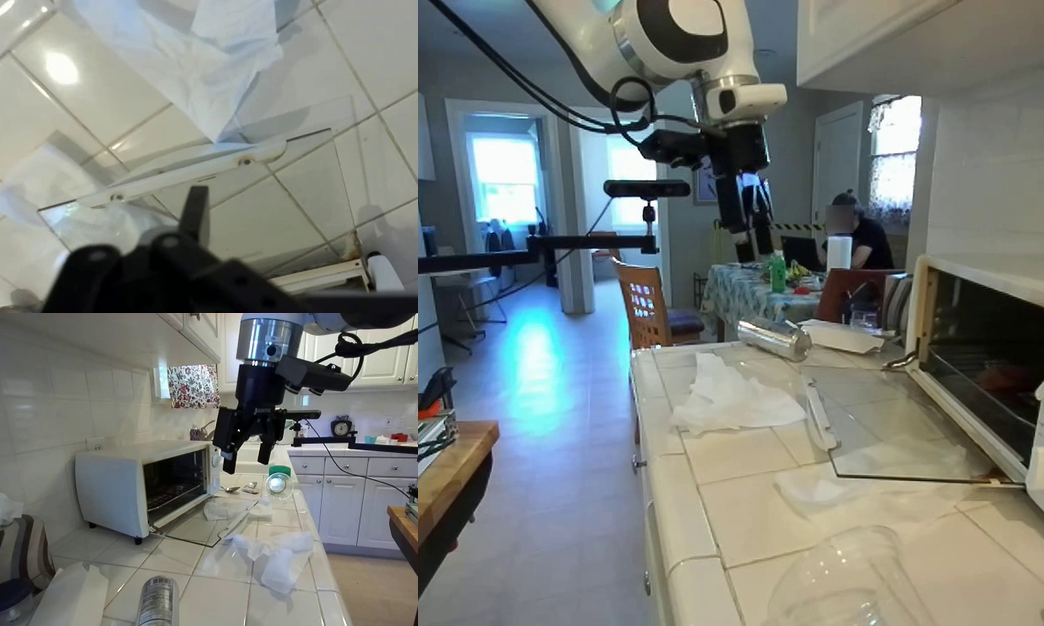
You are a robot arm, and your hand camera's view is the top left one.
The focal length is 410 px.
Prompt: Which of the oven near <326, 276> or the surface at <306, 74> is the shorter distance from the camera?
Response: The surface at <306, 74>, I think.

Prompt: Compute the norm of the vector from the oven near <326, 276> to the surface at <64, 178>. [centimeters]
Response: Close to 28.4 cm.

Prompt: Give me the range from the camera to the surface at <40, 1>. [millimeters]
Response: It's about 327 mm away.

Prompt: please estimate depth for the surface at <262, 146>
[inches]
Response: 15.1 in.

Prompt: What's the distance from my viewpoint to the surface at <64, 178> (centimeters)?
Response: 39.2 cm or so.

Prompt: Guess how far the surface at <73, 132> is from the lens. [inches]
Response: The camera is 15.3 in from the surface at <73, 132>.

